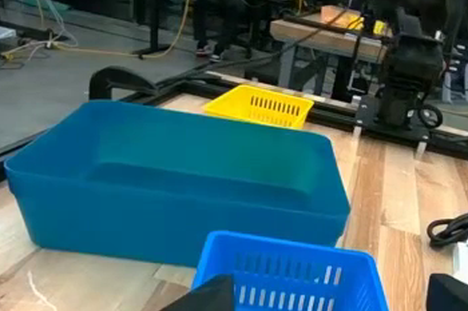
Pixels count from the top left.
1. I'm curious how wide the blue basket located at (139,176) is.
255 mm
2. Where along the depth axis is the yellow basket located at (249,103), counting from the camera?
662 mm
